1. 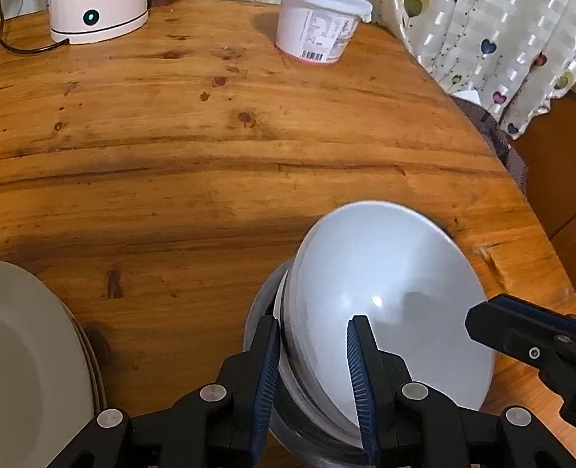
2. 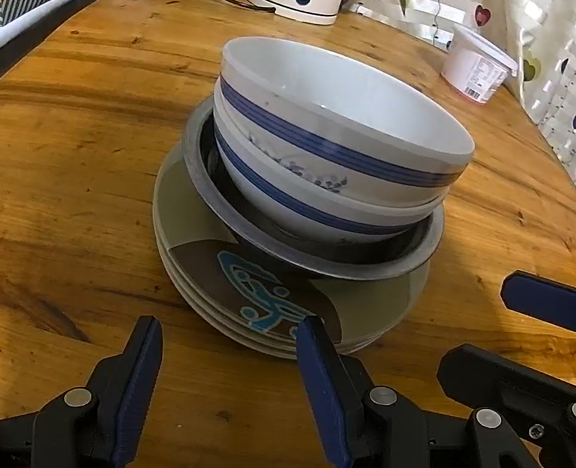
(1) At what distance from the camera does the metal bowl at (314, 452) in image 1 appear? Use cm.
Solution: 12.5
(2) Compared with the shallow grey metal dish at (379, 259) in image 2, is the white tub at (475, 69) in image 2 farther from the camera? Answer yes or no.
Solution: yes
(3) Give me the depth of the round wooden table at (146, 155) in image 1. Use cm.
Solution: 24.9
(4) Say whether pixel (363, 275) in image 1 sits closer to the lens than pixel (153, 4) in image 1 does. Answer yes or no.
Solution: yes
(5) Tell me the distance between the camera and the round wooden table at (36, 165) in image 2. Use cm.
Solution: 18.8
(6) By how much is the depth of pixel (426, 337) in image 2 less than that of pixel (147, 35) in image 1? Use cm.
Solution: 15.5
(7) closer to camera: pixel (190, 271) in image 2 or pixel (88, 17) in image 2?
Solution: pixel (190, 271) in image 2
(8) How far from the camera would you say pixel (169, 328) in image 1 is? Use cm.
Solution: 18.3
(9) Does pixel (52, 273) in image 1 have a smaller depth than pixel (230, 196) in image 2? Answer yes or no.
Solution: no
